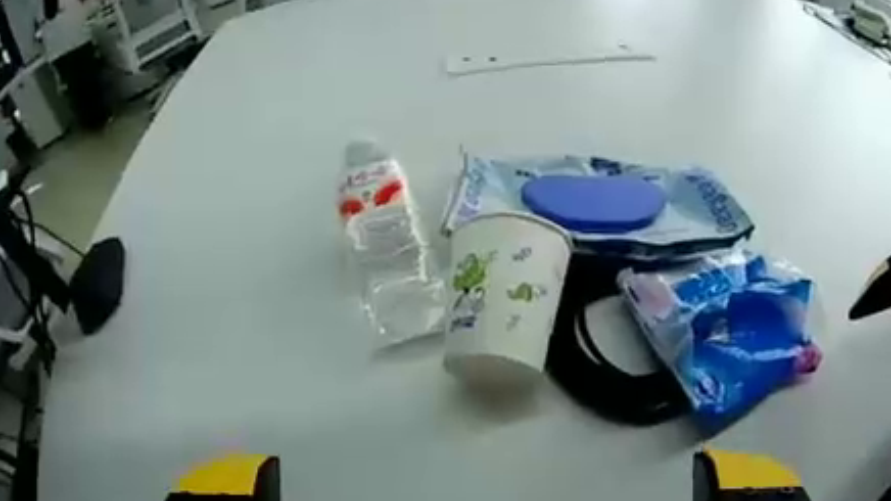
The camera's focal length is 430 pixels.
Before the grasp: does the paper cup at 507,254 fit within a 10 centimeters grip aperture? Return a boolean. true
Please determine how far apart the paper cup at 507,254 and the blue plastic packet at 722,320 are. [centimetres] 13.8 centimeters
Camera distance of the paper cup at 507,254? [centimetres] 22.5 centimeters
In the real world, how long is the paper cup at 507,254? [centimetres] 9.2 centimeters
